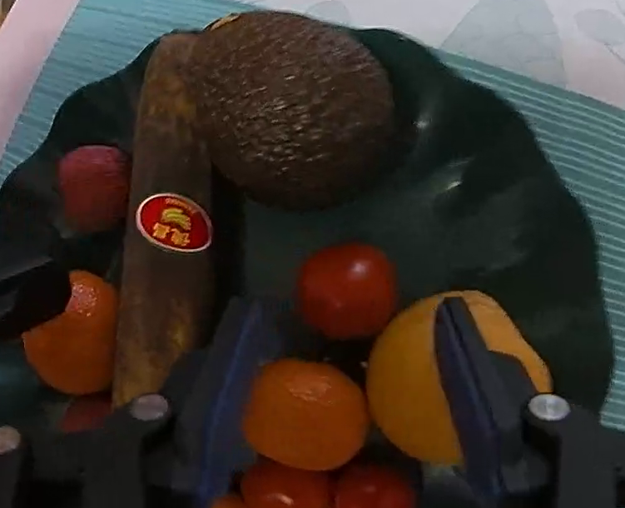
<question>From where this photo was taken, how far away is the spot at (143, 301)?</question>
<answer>15.2 cm.</answer>
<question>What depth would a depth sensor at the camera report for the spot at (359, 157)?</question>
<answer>15.0 cm.</answer>
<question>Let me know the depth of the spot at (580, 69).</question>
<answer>18.4 cm.</answer>
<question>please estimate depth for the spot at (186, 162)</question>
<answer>16.5 cm.</answer>
